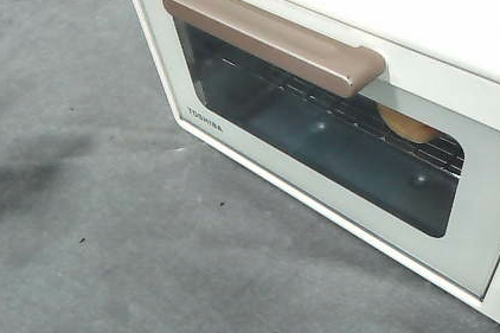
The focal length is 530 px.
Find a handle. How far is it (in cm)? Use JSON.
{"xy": [338, 68], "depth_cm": 25.3}
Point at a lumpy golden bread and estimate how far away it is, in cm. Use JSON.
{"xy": [414, 130], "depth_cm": 29.7}
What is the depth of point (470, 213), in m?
0.29
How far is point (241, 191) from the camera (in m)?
0.47
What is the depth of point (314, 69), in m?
0.26
